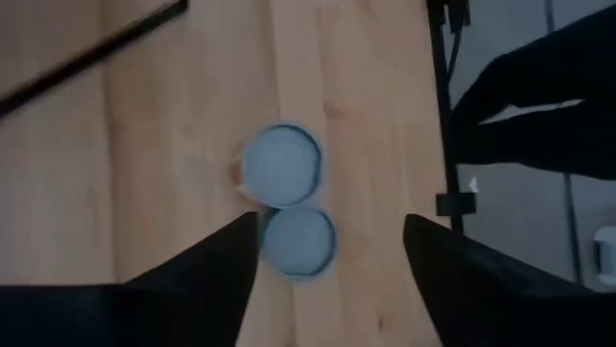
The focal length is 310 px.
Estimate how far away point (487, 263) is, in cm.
6.9
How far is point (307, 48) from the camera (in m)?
0.304
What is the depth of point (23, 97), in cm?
21.5
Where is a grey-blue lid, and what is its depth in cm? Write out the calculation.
Location: (283, 153)
Endpoints: (282, 123), (282, 207)
Size in the image = 207 − 123 = 84 px
Real size ≈ 6.2 cm
Distance = focal length × real size / size in the image = 310 × 6.2 / 84 = 22.9 cm
